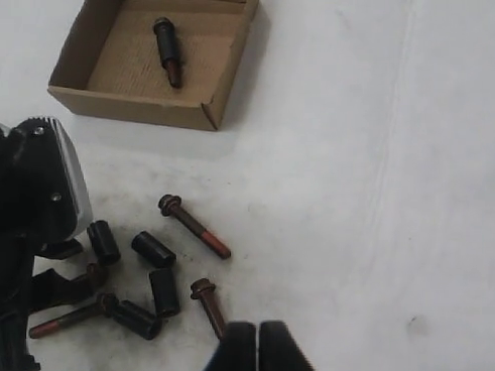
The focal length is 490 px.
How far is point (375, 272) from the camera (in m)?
0.359
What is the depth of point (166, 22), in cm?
47.1
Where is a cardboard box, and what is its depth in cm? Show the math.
Pixel: (130, 109)
Opposite edges: (64, 45), (238, 66)
Size in pixels = sqrt((238 - 64)**2 + (66 - 45)**2) = 175 px
Physical size ~ 16.5 cm
Distance from the camera = focal length * physical size / size in pixels = 490 * 16.5 / 175 = 46.2 cm
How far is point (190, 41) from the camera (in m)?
0.478
